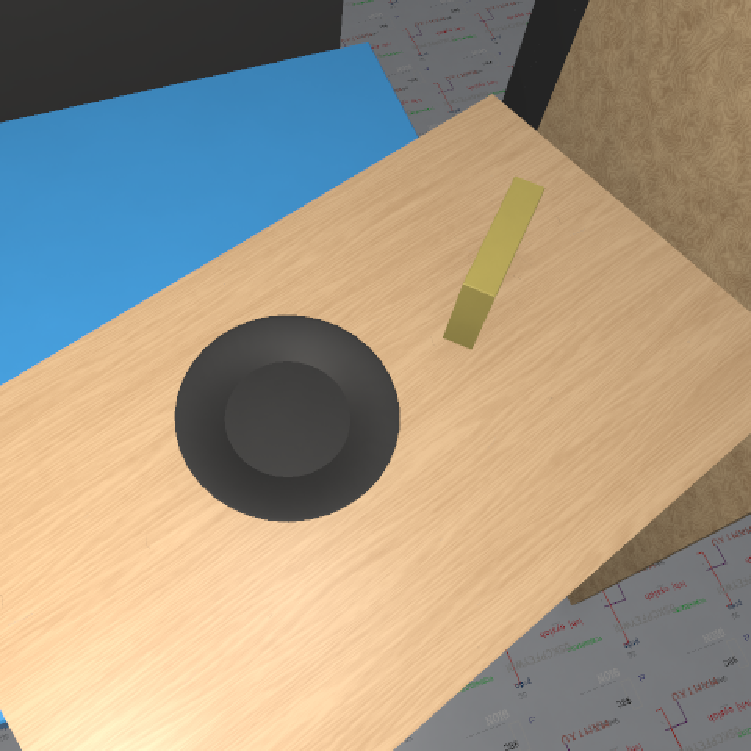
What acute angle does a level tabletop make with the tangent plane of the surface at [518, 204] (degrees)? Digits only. 0
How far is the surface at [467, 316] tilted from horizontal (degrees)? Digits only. 90
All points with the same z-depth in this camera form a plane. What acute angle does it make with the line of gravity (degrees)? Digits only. 63
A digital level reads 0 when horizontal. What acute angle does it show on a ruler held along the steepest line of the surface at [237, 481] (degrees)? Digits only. 15
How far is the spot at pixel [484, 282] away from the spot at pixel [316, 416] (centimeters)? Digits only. 17.1
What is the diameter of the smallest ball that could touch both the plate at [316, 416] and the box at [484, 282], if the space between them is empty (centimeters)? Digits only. 6.5
